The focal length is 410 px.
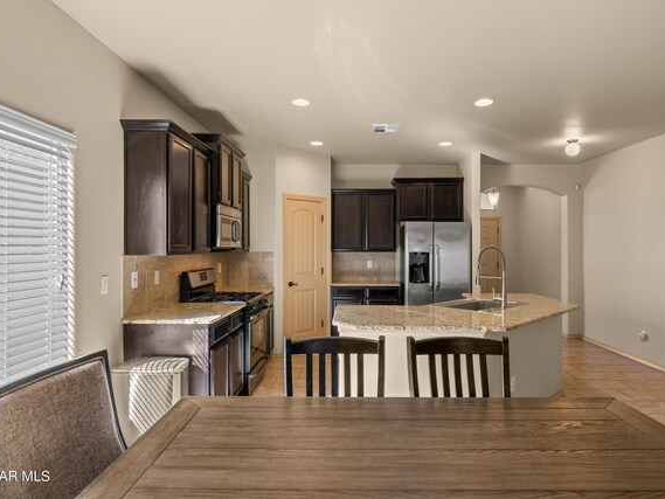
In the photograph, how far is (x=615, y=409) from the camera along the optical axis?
4.61 feet

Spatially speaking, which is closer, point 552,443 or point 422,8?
point 552,443

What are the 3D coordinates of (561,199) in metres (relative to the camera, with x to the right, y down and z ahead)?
(3.54, -0.78, 6.23)

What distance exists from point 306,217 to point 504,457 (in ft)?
15.2

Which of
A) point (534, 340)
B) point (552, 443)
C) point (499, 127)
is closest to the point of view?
point (552, 443)

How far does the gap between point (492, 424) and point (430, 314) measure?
1611mm

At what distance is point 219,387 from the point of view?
297 cm

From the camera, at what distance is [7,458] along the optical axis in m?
0.95

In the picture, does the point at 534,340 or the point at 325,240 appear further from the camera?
the point at 325,240

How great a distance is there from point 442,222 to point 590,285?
2.48 metres

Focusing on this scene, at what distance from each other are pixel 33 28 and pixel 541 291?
7.71 m

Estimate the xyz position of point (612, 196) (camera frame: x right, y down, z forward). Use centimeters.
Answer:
(371, -70, 532)

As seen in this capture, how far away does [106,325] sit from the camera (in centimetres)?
261

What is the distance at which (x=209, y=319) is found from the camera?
2793 mm

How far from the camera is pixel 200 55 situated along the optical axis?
274 cm

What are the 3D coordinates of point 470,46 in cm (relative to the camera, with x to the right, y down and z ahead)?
(87, -129, 257)

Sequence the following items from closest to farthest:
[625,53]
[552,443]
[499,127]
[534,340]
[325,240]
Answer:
1. [552,443]
2. [625,53]
3. [534,340]
4. [499,127]
5. [325,240]

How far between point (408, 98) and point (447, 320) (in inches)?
76.6

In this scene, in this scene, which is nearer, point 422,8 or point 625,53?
point 422,8

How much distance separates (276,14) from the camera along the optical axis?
225 cm

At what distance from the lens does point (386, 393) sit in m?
2.70

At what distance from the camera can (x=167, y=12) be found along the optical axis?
7.33 feet

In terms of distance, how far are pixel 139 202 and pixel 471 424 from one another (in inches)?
98.1
